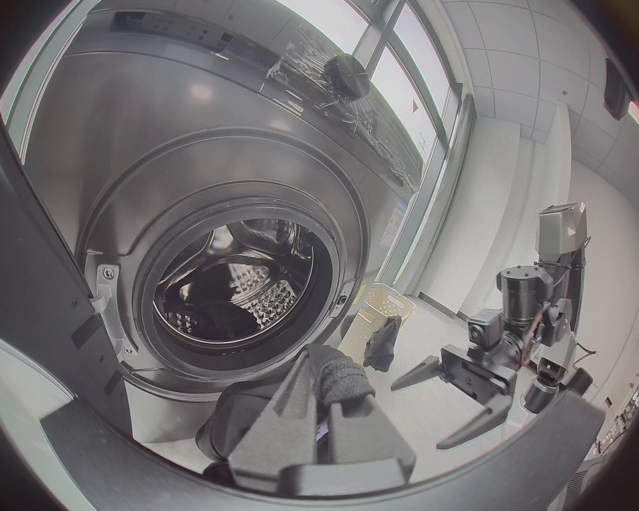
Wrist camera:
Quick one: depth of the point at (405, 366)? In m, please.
Its depth is about 0.879 m.

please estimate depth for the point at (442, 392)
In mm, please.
722 mm from the camera.

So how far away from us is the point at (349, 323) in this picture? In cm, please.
The point at (349, 323) sits about 45.8 cm away.

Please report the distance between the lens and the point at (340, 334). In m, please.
Its depth is about 0.455 m.

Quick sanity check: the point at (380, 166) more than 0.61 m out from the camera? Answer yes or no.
no

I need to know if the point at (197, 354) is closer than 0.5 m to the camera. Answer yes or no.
yes

